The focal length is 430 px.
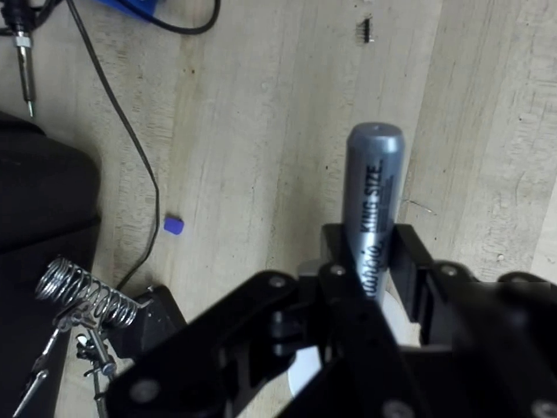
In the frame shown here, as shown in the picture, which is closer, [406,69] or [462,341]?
[462,341]

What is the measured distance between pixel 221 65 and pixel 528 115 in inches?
8.49

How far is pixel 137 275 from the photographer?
376 millimetres

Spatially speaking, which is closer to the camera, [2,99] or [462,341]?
[462,341]

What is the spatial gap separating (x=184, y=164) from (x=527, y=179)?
0.820ft

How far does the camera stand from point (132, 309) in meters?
0.326

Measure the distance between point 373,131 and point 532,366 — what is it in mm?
90

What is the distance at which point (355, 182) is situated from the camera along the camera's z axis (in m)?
0.153

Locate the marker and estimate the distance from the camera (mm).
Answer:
(374, 180), 149 mm

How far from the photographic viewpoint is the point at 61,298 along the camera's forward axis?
0.984 ft

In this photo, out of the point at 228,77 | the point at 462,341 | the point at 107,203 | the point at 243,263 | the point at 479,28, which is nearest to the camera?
the point at 462,341

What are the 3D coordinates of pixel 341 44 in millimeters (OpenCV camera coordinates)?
(44, -115, 295)

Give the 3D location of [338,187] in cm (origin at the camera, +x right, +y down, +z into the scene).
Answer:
(4.4, -1.6, 31.3)

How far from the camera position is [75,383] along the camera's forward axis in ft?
1.385

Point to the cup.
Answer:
(304,370)

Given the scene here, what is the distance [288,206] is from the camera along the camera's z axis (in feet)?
1.070

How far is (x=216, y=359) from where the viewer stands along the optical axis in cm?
9.0

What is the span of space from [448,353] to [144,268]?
0.319 metres

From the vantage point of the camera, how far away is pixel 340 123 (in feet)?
0.999
